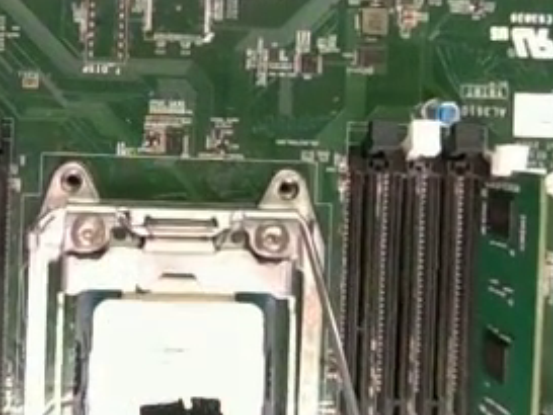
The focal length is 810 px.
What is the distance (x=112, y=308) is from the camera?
0.198 meters

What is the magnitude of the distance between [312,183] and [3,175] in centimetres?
8.0

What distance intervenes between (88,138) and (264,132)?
45 millimetres

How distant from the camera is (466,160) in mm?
210

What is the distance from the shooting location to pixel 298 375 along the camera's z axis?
0.215m

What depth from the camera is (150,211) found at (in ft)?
0.659

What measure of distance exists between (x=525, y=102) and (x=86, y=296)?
0.411 ft

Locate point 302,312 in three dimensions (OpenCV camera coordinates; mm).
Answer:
(6, 26, 214)

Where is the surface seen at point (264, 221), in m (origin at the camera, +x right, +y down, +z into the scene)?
(-0.003, 0.003, 0.207)

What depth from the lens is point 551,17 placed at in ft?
0.730

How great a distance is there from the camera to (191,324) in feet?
0.664

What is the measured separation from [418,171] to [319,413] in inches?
2.66

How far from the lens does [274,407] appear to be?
214 millimetres

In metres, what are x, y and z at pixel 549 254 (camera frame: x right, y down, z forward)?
(0.071, 0.011, 0.229)

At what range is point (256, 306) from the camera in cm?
20.8

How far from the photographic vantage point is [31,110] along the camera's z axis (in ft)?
0.646

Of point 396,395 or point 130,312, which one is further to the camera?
point 396,395

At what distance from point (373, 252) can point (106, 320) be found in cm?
7.0

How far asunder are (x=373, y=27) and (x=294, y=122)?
0.104 ft
